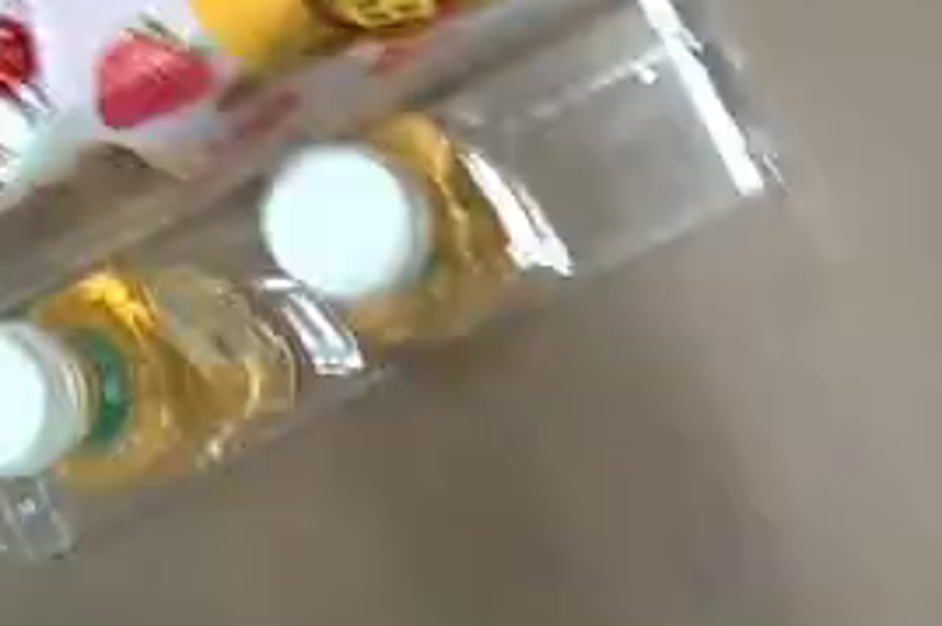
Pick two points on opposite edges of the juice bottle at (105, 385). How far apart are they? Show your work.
Real span ≈ 6.6 cm
Edges: (105, 271), (105, 484)
Span in pixels = 484 - 271 = 213 px
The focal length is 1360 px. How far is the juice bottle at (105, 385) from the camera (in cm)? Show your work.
Distance = focal length * real span / span in pixels = 1360 * 6.6 / 213 = 42.1 cm
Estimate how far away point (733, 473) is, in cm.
50.3
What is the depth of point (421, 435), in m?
0.507
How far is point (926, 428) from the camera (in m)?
0.498
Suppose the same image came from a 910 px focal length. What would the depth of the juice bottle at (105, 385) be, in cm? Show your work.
Distance = focal length * real span / span in pixels = 910 * 6.6 / 213 = 28.2 cm
